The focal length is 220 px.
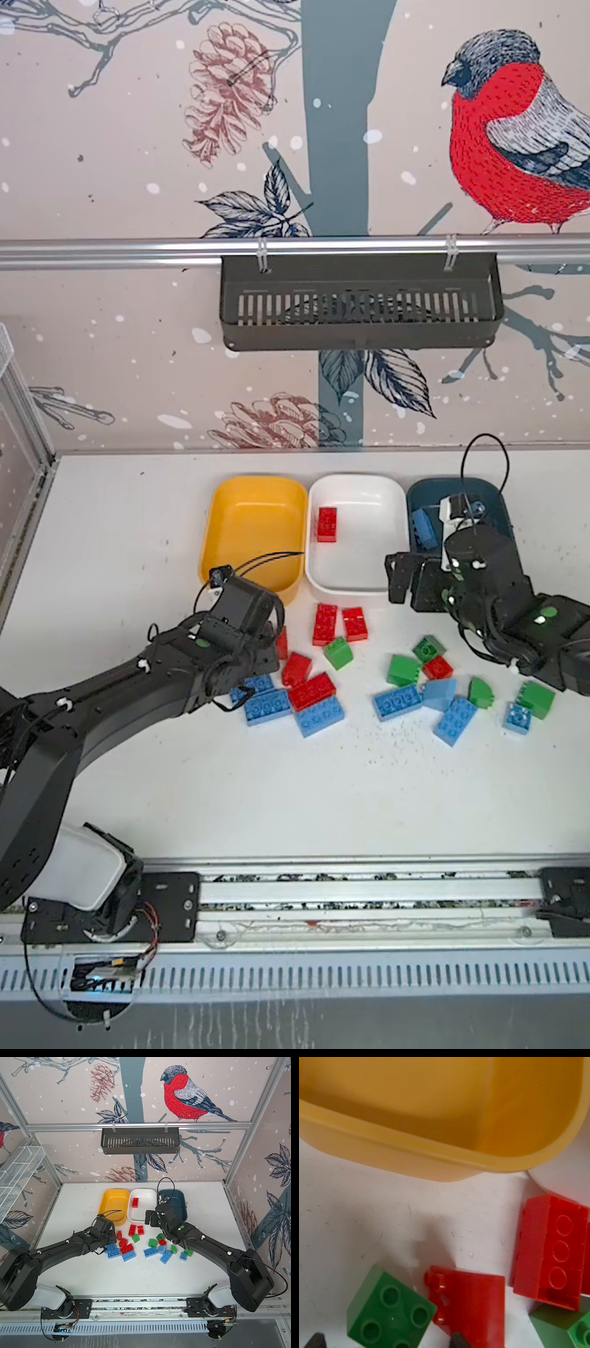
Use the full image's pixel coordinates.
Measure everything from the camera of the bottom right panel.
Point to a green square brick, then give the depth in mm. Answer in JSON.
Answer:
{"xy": [391, 1321], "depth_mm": 95}

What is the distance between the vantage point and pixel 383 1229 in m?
0.139

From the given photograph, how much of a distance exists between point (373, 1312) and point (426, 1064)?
0.158 metres

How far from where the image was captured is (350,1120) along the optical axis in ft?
0.248

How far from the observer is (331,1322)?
11.6cm

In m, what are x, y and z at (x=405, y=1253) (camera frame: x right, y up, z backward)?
(-0.026, -0.031, -0.142)

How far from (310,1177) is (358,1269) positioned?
0.062 metres

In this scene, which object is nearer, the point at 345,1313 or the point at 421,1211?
the point at 345,1313

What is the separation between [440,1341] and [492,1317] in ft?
0.171

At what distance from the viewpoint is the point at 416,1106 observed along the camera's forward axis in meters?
0.159

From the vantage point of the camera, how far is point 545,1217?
0.534 ft

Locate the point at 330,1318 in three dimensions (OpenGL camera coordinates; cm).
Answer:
(-6.7, -6.5, -11.6)

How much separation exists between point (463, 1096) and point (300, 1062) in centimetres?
11.4

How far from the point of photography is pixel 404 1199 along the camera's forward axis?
14.8cm

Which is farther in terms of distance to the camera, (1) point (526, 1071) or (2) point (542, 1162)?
(1) point (526, 1071)

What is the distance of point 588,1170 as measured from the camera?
14.7 centimetres

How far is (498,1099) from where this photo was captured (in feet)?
0.579

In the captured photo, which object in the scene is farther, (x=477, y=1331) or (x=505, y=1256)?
(x=505, y=1256)
